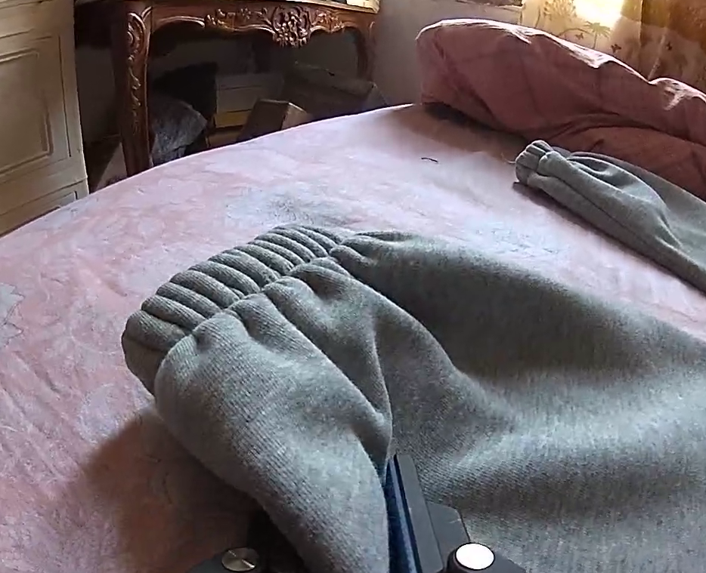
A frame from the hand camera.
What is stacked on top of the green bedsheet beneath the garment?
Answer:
The sheet beneath the garment is pink rather than green, and the grey garment lies on it.
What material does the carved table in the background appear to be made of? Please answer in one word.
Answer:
Wood
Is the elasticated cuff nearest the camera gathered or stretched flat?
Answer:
The cuff is gathered into ridges.
distance camera the grey fleece sweatpants located at (610, 421)
Answer:
13.5 centimetres
Range to the surface at (29, 134)?
Answer:
67.3 centimetres
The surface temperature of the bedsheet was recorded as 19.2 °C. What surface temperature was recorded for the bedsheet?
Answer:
The recorded surface temperature of the bedsheet was 19.2 °C.
Please tell me the depth of the surface at (614, 381) as seen from the camera.
Answer:
15.2 centimetres
